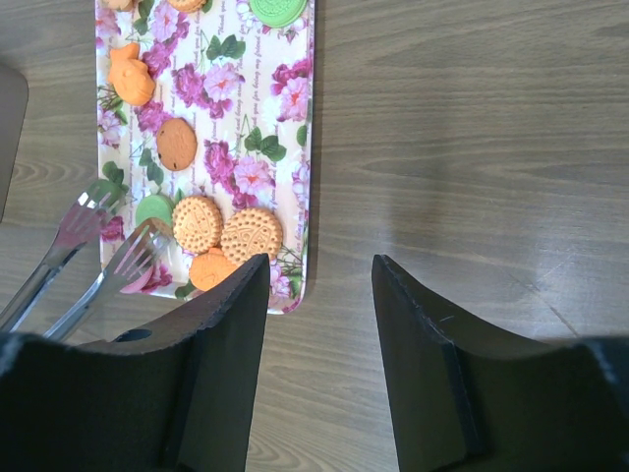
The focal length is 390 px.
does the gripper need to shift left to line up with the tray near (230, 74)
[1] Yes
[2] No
[1] Yes
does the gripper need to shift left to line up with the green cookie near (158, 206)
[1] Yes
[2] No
[1] Yes
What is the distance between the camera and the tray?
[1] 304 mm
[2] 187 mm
[1] 304 mm
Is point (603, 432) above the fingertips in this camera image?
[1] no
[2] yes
[1] no
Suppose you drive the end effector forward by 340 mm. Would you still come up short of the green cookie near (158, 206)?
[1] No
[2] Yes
[1] No
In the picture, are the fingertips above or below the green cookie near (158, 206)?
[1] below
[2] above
[1] below
